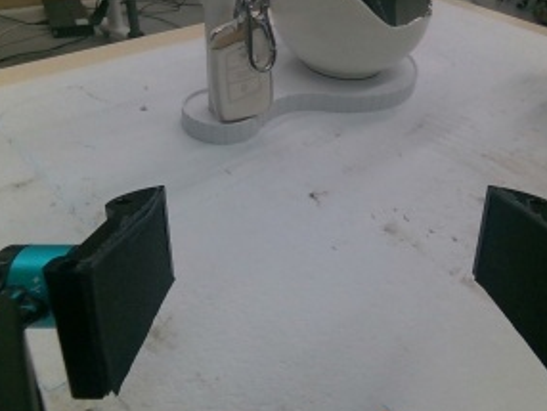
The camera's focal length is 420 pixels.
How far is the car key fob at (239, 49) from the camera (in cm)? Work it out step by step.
True size: about 4.3 cm
Opposite edges: (209, 49), (274, 49)
Size in pixels = 274 - 209 = 65 px
Distance from the camera = focal length * true size / size in pixels = 420 * 4.3 / 65 = 27.8 cm
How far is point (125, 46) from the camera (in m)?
0.40
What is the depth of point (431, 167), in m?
0.30
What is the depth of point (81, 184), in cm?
25.2
